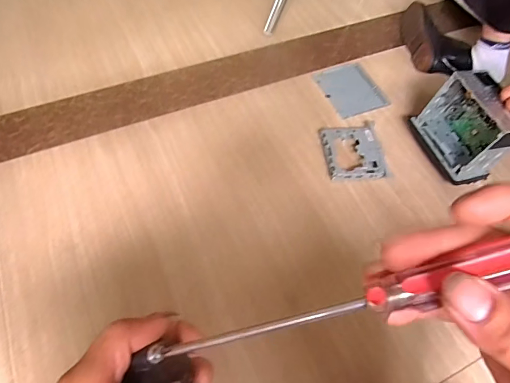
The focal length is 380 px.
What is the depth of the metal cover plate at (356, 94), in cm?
104.5
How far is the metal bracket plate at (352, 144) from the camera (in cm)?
91.2
